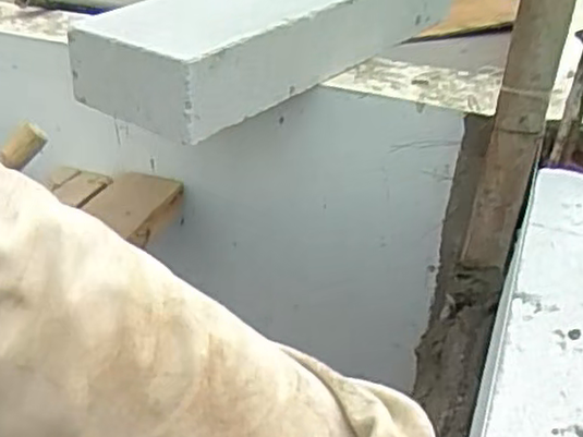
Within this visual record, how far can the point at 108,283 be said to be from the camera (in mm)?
242

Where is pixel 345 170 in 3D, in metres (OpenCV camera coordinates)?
(0.070, -0.063, 0.991)

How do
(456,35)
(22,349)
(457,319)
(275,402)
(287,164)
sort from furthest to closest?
(456,35)
(287,164)
(457,319)
(275,402)
(22,349)

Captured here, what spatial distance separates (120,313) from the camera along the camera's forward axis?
0.791 ft

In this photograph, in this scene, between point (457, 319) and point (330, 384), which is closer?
point (330, 384)

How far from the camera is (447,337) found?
856mm

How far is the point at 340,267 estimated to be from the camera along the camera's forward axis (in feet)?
3.508

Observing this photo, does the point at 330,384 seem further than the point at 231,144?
No

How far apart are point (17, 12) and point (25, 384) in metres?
1.030

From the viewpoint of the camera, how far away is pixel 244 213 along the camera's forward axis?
1.089 meters

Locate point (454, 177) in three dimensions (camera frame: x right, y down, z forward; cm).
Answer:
(20.1, -5.1, 94.6)

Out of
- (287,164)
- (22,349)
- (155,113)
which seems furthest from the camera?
(287,164)

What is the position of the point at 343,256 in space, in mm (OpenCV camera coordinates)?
(72, 55, 1058)

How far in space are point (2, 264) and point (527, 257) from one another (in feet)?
1.687

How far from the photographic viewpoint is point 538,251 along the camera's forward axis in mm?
659

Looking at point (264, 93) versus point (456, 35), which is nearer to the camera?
point (264, 93)

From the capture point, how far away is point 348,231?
1.041 metres

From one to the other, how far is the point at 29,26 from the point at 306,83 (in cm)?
47.7

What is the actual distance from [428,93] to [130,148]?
444 mm

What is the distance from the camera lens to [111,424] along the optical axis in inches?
9.47

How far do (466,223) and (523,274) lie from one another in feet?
1.096

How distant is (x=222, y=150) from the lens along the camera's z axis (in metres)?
1.060

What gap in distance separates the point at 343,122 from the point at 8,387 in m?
0.763
